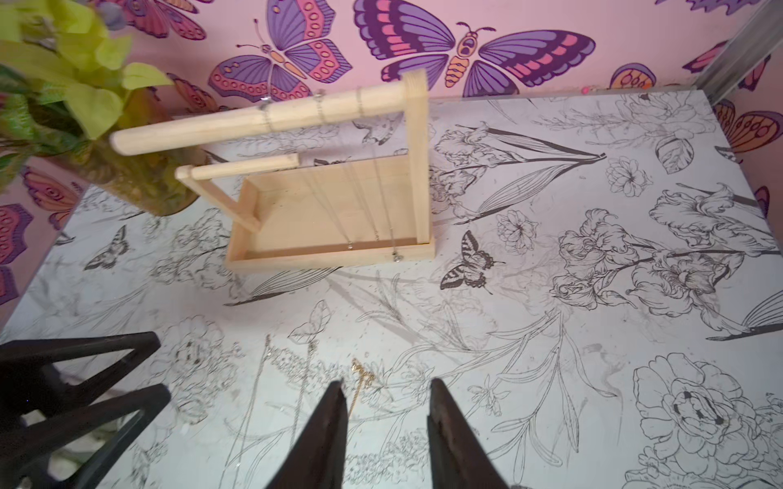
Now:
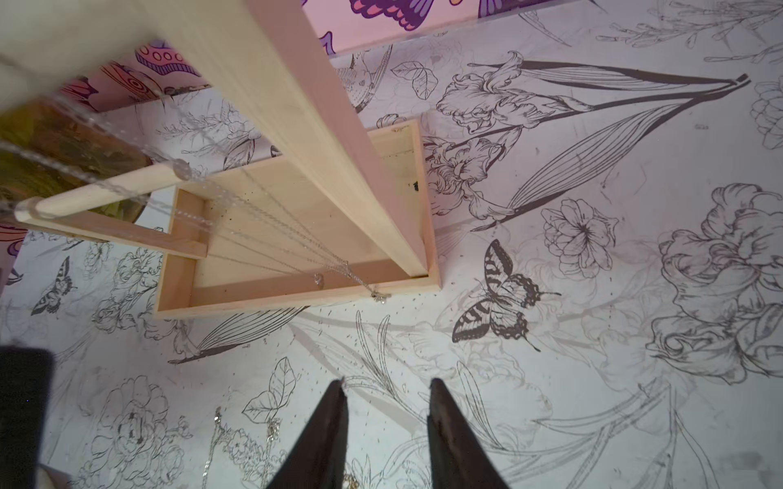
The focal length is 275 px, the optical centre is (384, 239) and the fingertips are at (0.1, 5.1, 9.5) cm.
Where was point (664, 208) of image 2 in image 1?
[562, 218]
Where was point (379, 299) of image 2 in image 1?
[396, 258]
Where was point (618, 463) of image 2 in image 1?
[532, 353]
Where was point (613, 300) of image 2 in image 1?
[533, 267]
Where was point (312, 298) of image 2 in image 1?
[352, 254]
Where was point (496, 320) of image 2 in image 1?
[467, 277]
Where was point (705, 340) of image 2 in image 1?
[578, 288]
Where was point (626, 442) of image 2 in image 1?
[537, 342]
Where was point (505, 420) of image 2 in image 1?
[471, 334]
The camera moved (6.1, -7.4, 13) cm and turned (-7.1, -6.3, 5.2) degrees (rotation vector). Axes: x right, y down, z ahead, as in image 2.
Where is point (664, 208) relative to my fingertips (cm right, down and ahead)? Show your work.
Same point in image 1: (562, 218)
Lens distortion: small
Corrected for the turn = (562, 218) rotated by (7.1, 6.3, -5.2) degrees = (608, 161)
Shift in x = 608 - 664 = -56 px
Pixels from centre = 608 - 384 = 224 px
Depth = (focal length * move right - pixels from centre * move ahead) / shift = (275 * 6.1 - 224 * 13) / (-56) = (1677.5 - 2912) / (-56) = -1234.5 / (-56) = 22.0 cm
Right of the camera ~ 22.5 cm
Down from the camera ~ -2.3 cm
Offset = (right, down, depth) - fingertips = (22.5, -2.3, 22.0) - (0.1, 5.1, 9.5) = (22.4, -7.4, 12.5) cm
Would closing now pinch that exact spot? no
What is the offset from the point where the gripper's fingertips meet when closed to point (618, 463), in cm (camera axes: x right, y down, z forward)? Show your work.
Same point in image 1: (532, 353)
Lens distortion: small
Corrected for the turn = (532, 353) rotated by (7.1, 6.3, -5.2) degrees = (575, 306)
Shift in y = 306 - 463 = -157 px
Pixels from centre = 306 - 239 = 67 px
Depth = (focal length * move down - pixels from centre * move ahead) / shift = (275 * (-7.4) - 67 * 13) / (-157) = (-2035 - 871) / (-157) = -2906 / (-157) = 18.5 cm
Right of the camera ~ 15.7 cm
Down from the camera ~ 14.1 cm
Offset = (right, down, depth) - fingertips = (15.7, 14.1, 18.5) - (0.1, 5.1, 9.5) = (15.6, 9.0, 9.0) cm
Would closing now pinch that exact spot? no
